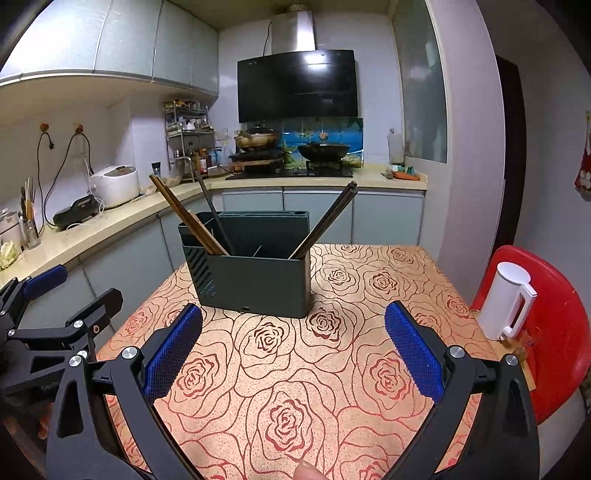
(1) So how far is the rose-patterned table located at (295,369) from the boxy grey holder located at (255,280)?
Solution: 150 millimetres
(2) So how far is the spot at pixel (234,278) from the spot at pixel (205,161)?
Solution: 1423 millimetres
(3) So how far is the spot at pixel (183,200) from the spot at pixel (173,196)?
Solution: 847 millimetres
